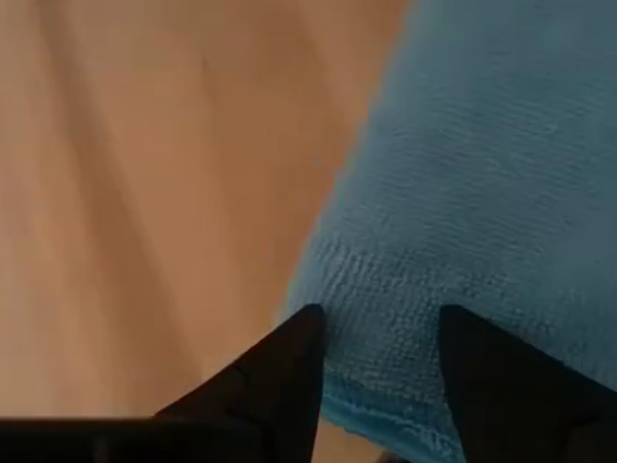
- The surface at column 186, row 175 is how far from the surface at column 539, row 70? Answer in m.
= 0.102
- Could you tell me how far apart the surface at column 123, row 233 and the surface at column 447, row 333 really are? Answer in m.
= 0.106
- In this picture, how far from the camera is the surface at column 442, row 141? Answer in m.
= 0.115
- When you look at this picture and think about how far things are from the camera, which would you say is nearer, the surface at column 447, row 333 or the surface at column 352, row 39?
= surface at column 447, row 333
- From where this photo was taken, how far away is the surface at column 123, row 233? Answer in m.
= 0.155
